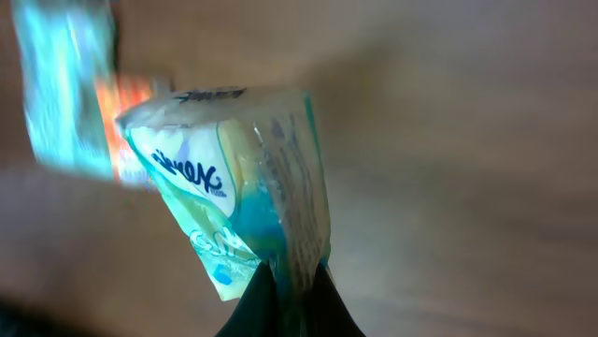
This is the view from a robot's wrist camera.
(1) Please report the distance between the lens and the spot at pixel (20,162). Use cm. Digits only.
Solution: 31.9
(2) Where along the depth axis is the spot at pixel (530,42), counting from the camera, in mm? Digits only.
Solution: 170
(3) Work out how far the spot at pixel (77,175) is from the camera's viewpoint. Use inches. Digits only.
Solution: 11.8
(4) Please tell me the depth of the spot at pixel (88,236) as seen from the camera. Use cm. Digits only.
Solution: 32.5
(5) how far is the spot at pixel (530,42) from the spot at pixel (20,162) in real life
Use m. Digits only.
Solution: 0.456
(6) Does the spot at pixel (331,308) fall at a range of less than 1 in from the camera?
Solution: No
